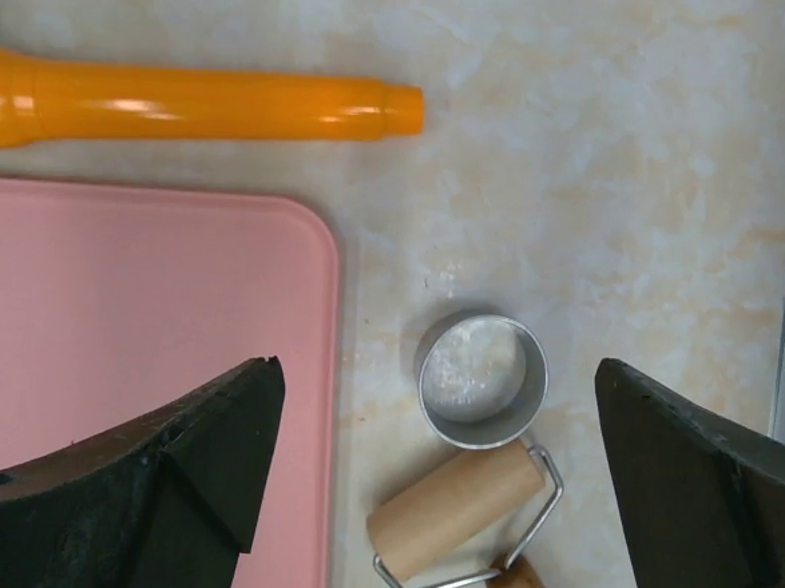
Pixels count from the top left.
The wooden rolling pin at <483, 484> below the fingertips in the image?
Yes.
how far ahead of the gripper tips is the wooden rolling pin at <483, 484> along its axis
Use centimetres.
I'd say 3.7cm.
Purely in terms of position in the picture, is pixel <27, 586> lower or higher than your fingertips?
Pixel <27, 586> is lower in the picture.
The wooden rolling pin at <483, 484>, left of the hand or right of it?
Should be right.
